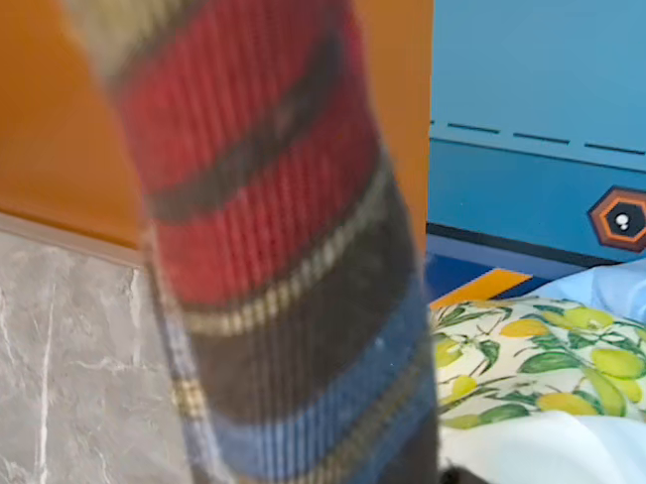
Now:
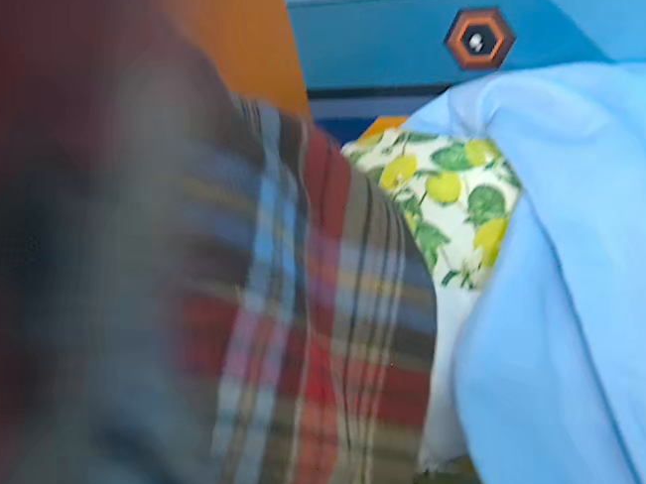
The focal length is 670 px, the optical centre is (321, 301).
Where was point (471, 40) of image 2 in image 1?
[618, 218]
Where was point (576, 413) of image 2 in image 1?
out of view
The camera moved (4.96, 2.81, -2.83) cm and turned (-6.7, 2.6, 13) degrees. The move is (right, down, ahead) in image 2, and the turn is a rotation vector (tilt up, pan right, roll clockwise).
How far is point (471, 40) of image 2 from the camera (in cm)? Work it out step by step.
Match in image 1: (618, 218)
Lens distortion: small, but non-square pixels can throw off triangulation
Depth by eye ≈ 46.6 cm
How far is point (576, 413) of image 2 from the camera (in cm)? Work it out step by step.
Match in image 1: out of view, so can't triangulate
Depth by eye ≈ 30.2 cm
